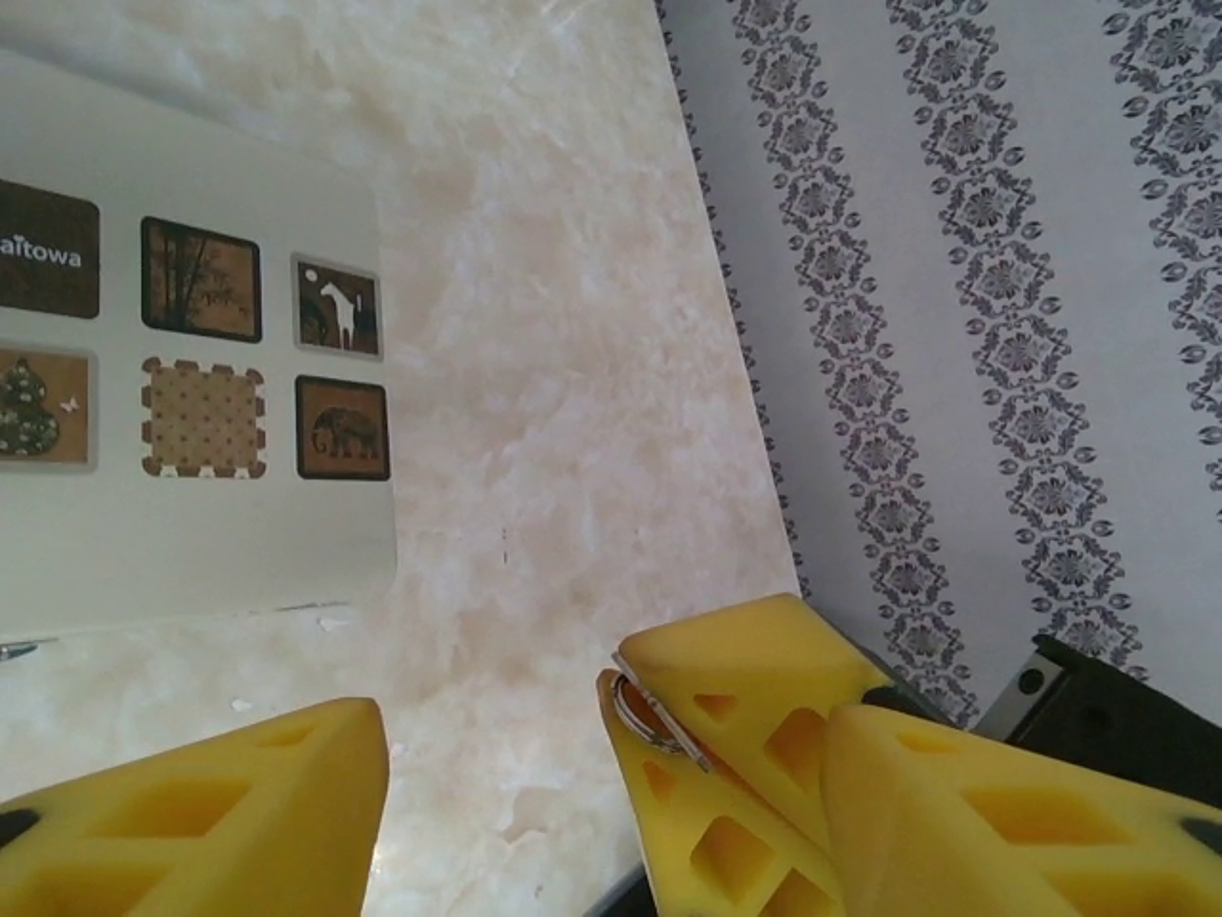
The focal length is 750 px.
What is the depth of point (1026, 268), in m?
0.587
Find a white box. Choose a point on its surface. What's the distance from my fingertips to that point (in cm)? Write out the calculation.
Where the fingertips would meet: at (604, 739), depth ≈ 9.4 cm
White box: at (210, 545), depth ≈ 24.7 cm
Forward = object depth - fingertip depth = 24.7 - 9.4 = 15.3 cm
Right of the fingertips ≈ -12.9 cm
Down from the fingertips ≈ -0.8 cm
Straight-line distance = √(forward² + right² + down²) = √(15.3² + (-12.9)² + (-0.8)²) = 20.0 cm
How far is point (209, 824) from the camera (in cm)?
7.3
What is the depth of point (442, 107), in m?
0.467
